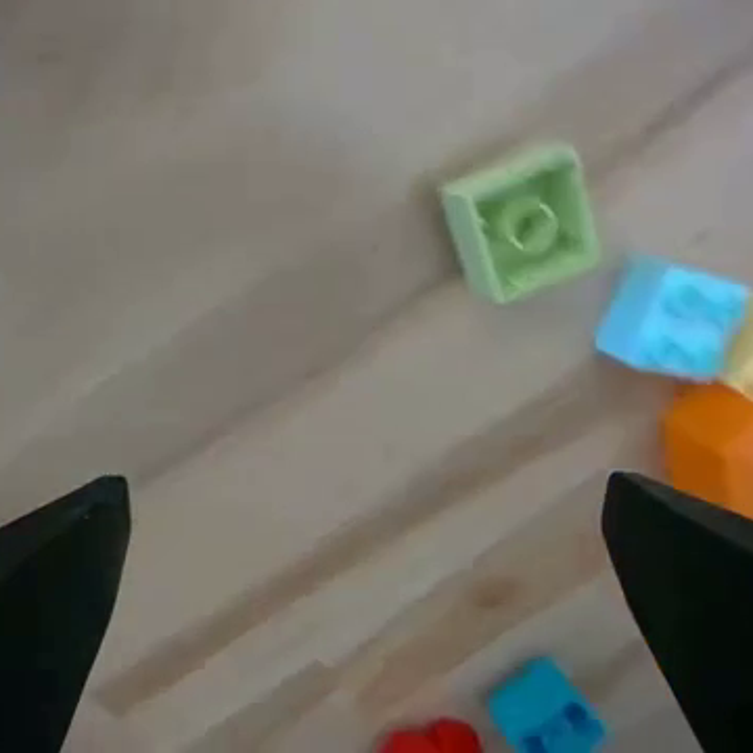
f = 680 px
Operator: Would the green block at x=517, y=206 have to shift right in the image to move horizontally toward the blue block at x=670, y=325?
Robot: Yes.
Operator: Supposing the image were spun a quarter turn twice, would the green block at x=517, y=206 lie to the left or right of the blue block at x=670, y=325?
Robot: Right.
